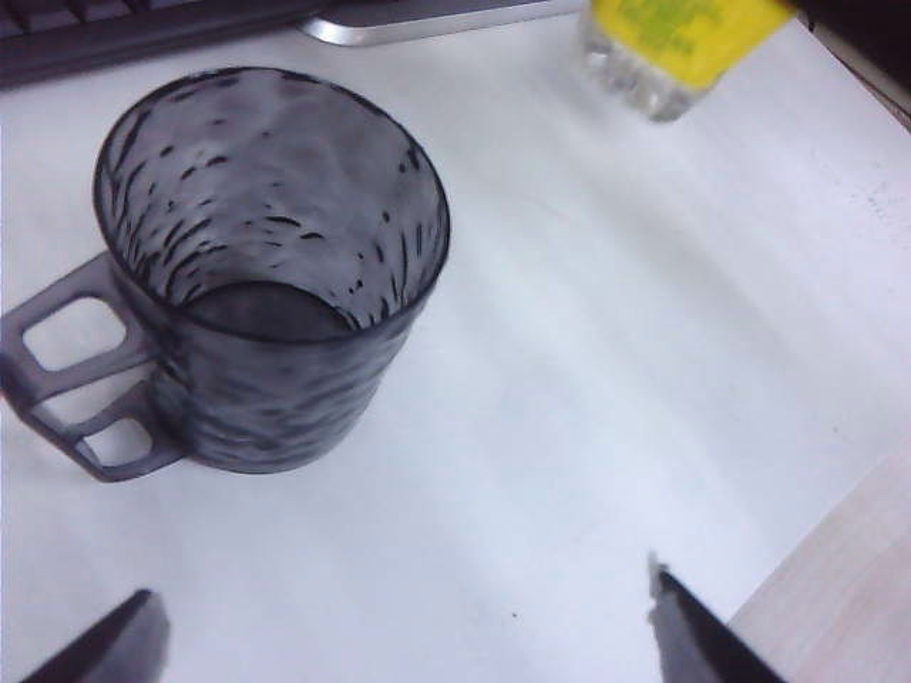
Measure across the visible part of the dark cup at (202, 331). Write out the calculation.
Actual size: about 12.7 cm
Opposite edges: (117, 479), (342, 88)
Size in pixels = sqrt((342 - 117)^2 + (479 - 88)^2) = 451 px
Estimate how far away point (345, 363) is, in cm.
14.7
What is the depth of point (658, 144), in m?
0.356
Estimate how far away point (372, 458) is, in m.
0.225
